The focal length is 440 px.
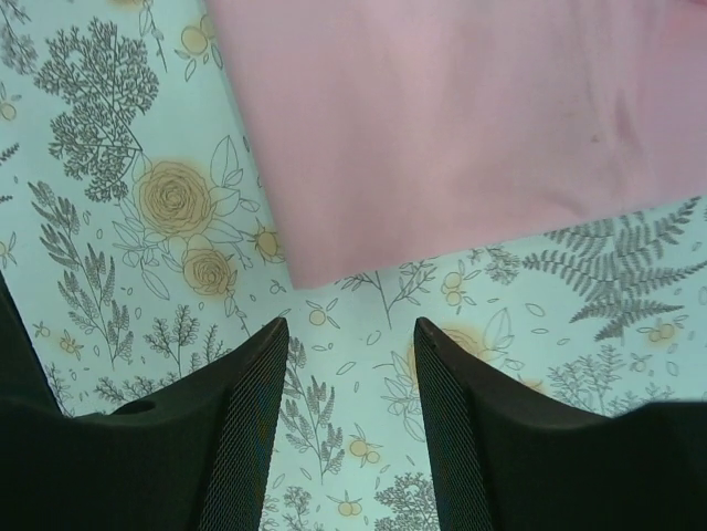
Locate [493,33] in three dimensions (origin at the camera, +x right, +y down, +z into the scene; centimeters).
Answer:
(6.5, -11.0, 20.1)

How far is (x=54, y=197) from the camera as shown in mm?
226

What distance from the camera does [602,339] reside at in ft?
0.798

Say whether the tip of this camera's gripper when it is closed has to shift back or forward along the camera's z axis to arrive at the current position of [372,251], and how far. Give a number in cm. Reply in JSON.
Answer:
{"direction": "forward", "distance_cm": 8.2}

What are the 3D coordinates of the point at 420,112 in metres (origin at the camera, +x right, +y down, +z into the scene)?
(0.032, -0.077, 0.211)

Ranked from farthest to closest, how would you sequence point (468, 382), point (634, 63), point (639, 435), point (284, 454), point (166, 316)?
point (284, 454)
point (166, 316)
point (634, 63)
point (468, 382)
point (639, 435)

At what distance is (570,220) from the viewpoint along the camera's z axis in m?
0.225

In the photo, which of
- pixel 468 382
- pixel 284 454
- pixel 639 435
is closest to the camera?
pixel 639 435

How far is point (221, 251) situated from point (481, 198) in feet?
0.457

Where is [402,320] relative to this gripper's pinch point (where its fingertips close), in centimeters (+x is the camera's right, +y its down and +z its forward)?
(2.8, 0.9, 9.3)

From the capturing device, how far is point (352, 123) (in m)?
0.213

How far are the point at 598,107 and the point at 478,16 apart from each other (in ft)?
0.239

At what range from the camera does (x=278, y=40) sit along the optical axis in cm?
20.3

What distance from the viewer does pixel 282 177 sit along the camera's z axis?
0.725ft

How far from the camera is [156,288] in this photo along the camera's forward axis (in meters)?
0.239

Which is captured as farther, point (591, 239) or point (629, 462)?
point (591, 239)

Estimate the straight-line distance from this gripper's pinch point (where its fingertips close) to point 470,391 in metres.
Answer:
0.069

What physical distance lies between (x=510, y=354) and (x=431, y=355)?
5.96 inches

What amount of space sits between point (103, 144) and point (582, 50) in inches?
9.39

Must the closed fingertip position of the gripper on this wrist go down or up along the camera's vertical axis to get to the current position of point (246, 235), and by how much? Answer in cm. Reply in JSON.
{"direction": "up", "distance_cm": 3.8}

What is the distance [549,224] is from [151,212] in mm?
208

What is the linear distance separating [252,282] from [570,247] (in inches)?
6.75

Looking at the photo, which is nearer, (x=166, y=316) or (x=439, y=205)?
(x=439, y=205)

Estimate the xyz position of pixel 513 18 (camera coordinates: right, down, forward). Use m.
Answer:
(0.074, -0.117, 0.199)

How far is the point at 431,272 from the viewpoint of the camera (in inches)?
9.21

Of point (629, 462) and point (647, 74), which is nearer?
point (629, 462)

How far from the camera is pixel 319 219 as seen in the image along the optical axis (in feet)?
0.744
